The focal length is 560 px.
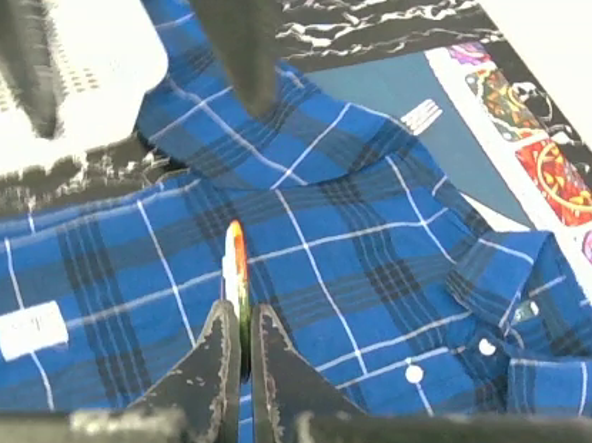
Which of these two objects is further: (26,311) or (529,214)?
(529,214)

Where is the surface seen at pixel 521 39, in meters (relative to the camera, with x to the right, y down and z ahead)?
(0.281, -0.228, 0.728)

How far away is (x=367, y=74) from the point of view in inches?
26.20

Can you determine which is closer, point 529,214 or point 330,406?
point 330,406

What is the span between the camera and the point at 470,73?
693 millimetres

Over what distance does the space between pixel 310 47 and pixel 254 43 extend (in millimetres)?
506

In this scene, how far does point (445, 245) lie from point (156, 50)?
12.49 inches

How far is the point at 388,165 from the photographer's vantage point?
0.568m

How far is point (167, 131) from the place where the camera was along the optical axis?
561 millimetres

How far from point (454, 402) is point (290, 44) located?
44.3 centimetres

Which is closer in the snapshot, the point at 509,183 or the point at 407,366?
the point at 407,366

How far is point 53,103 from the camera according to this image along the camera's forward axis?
0.490 feet

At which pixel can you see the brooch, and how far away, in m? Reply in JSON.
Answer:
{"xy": [237, 268], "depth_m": 0.139}

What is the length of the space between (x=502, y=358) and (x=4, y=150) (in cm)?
45.9

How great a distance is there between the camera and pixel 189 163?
540 mm

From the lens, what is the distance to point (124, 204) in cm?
51.8

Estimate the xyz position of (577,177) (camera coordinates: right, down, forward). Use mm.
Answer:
(304, -47, 630)

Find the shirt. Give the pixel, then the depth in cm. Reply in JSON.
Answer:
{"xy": [363, 265], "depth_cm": 50.7}

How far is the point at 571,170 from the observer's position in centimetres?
63.3
